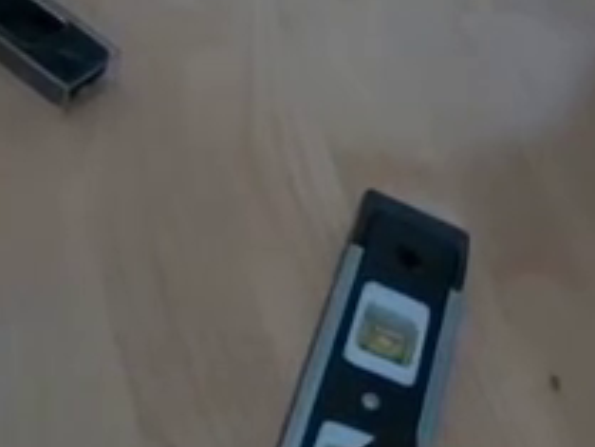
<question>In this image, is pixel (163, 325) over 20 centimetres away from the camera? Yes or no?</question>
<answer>Yes</answer>
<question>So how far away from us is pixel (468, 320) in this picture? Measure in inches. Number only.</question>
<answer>12.3</answer>
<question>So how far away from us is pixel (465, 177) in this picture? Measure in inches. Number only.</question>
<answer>13.9</answer>
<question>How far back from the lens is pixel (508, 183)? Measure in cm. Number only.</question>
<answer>35.8</answer>
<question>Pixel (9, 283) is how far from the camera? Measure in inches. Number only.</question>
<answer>10.7</answer>
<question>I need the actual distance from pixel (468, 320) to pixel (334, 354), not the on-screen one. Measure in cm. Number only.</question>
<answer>6.0</answer>
